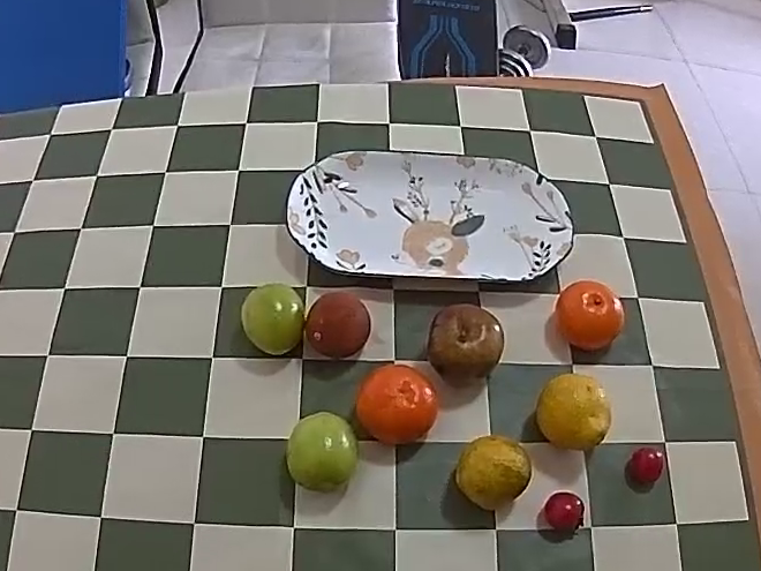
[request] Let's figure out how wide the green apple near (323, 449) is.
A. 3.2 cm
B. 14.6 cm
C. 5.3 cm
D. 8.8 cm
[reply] C
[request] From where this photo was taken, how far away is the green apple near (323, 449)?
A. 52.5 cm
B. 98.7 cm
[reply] A
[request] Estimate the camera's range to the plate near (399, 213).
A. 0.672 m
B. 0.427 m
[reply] A
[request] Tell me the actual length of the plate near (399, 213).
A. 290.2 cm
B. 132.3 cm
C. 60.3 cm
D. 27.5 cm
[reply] D
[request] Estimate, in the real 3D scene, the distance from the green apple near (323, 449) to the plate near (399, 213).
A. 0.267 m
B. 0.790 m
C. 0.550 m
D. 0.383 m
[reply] A
